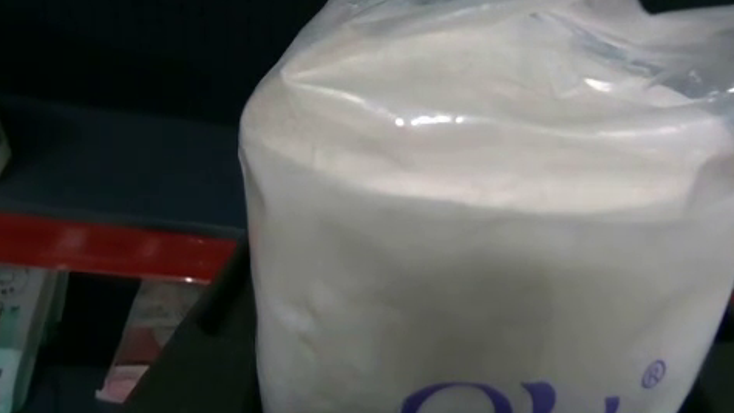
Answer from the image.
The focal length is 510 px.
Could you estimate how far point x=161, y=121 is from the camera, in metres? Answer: 0.486 m
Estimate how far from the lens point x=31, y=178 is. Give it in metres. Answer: 0.415 m
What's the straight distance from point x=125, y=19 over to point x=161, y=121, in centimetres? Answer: 9.9 cm
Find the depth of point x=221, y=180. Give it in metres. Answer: 0.438 m
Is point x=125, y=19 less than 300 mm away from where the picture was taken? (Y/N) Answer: N
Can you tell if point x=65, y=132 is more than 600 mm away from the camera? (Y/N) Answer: N
